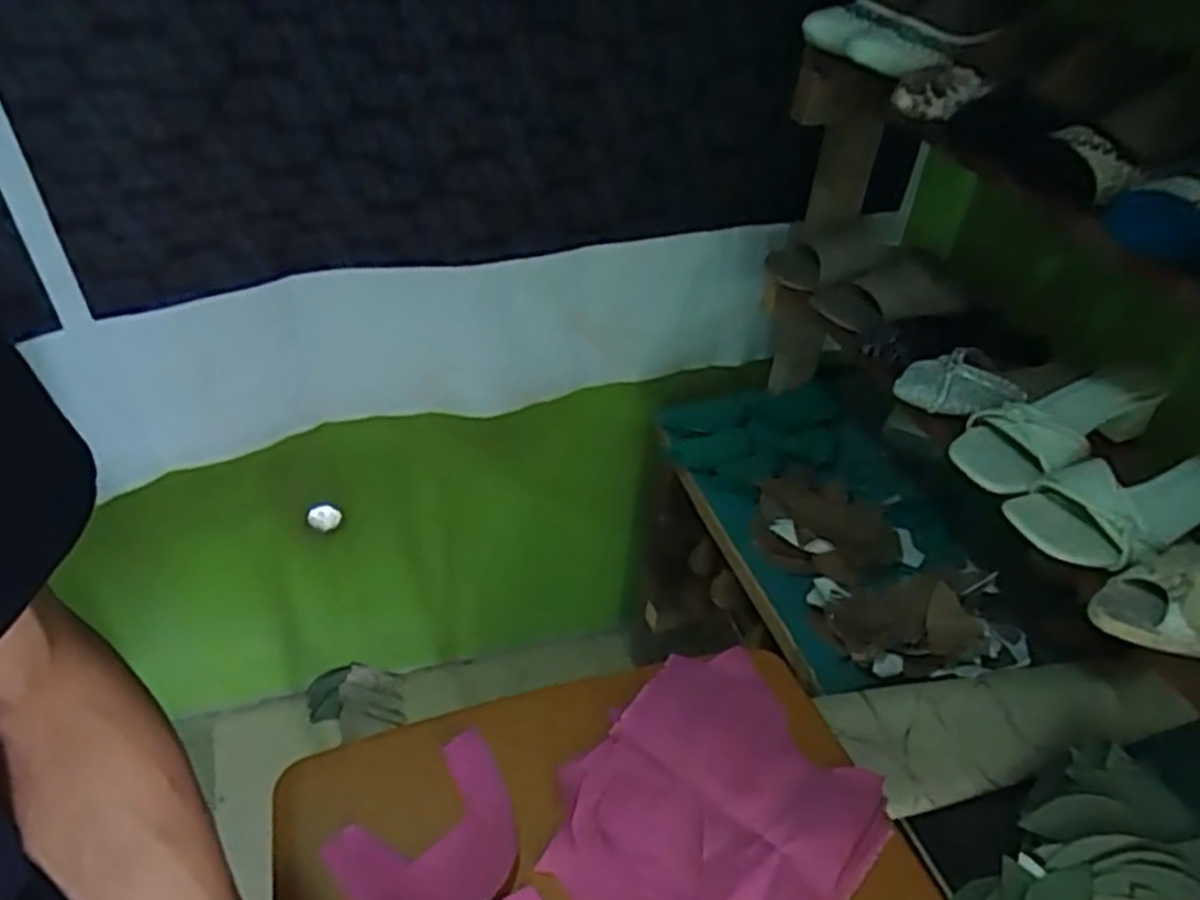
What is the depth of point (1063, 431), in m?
0.725
